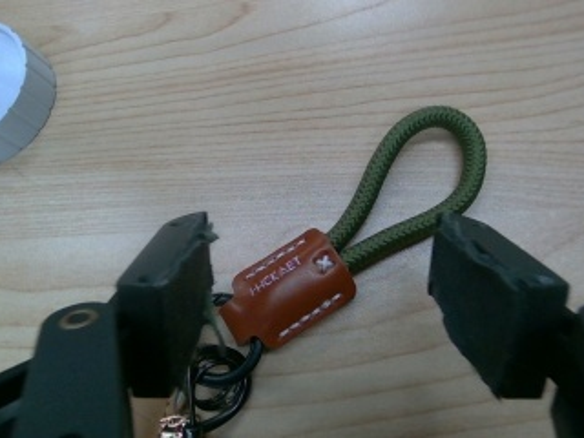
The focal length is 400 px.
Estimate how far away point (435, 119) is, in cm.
13.0
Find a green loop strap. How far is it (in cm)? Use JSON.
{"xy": [407, 232], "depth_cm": 12.1}
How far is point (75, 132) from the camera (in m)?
0.156
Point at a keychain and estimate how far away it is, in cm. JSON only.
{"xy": [294, 287], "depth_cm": 11.6}
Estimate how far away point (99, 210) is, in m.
0.145
